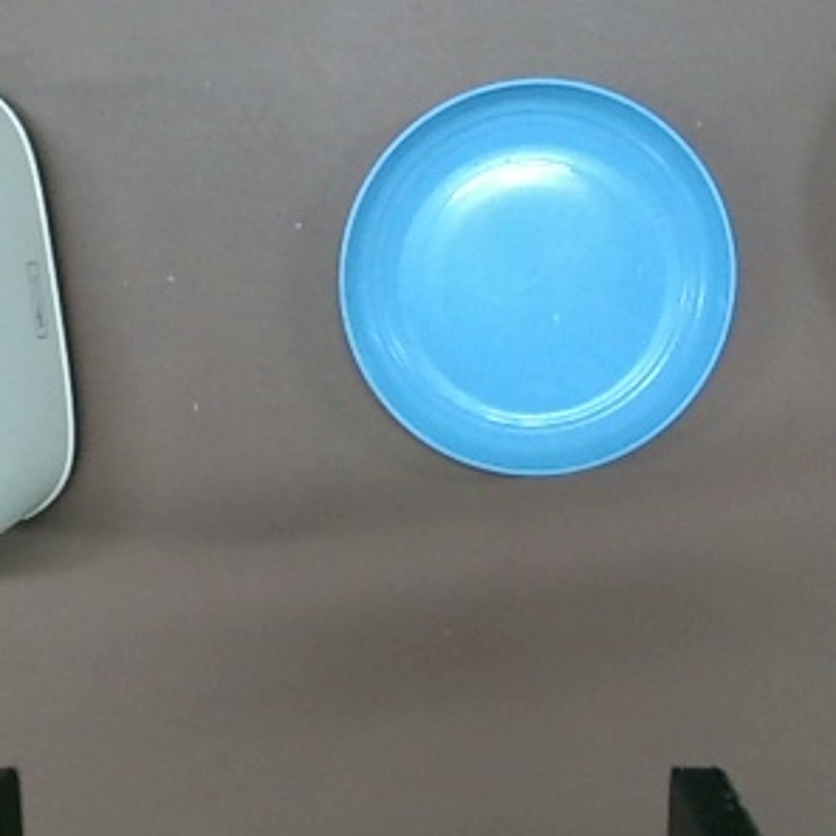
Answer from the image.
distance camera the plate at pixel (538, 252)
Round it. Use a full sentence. Along the camera's viewing axis, the plate at pixel (538, 252) is 56 centimeters out.
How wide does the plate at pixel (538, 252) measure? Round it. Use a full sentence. The breadth of the plate at pixel (538, 252) is about 20 centimeters.
